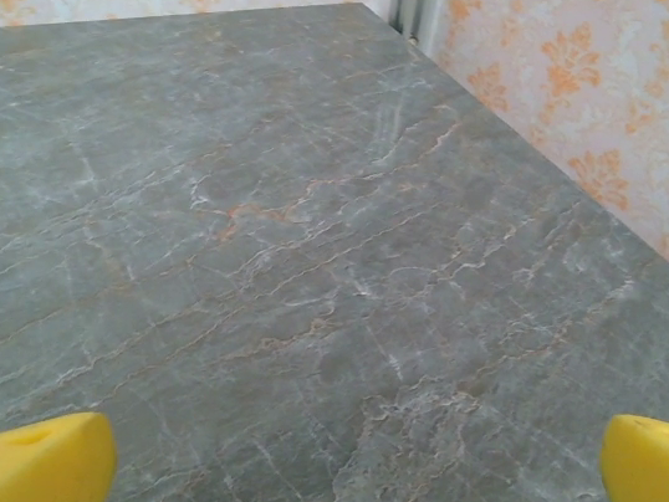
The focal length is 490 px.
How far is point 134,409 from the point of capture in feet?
0.590

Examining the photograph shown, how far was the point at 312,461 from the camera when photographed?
0.560ft

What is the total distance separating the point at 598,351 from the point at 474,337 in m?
0.057

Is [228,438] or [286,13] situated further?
[286,13]

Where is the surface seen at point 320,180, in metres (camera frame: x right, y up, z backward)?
(-0.008, 0.040, -0.281)

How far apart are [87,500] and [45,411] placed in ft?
0.354

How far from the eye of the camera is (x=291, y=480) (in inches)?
6.54

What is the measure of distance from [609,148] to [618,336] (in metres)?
0.175

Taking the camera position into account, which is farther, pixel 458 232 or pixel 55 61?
pixel 55 61

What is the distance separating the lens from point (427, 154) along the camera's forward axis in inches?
12.15

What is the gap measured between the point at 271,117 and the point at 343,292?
15.3cm

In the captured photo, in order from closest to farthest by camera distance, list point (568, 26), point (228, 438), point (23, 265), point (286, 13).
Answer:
point (228, 438)
point (23, 265)
point (568, 26)
point (286, 13)

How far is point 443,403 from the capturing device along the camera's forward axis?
190 mm

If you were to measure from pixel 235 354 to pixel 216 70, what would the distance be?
0.245 meters

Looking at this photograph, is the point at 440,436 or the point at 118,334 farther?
the point at 118,334

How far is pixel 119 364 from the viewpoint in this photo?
192 mm

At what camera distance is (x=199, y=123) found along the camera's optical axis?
31.2 centimetres

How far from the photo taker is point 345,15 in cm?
45.9

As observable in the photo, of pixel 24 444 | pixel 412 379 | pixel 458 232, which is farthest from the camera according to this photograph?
pixel 458 232

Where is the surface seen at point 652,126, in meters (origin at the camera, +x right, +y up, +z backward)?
(0.206, 0.081, -0.303)

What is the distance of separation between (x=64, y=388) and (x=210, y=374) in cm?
5.3

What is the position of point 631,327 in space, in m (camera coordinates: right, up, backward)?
(0.141, -0.036, -0.223)

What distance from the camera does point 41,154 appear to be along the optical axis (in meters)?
0.278
